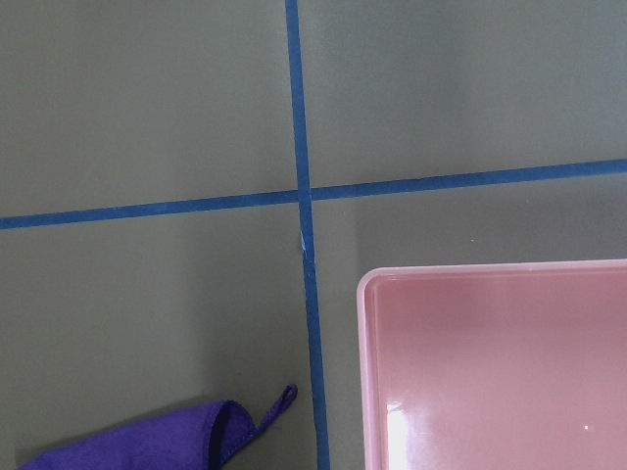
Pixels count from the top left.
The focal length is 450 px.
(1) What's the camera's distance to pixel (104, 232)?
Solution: Approx. 38.4 centimeters
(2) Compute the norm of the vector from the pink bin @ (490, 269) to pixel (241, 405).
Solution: Approx. 22.7 centimeters
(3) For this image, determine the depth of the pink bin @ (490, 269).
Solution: Approx. 24.3 centimeters
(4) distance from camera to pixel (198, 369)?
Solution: Approx. 37.1 centimeters
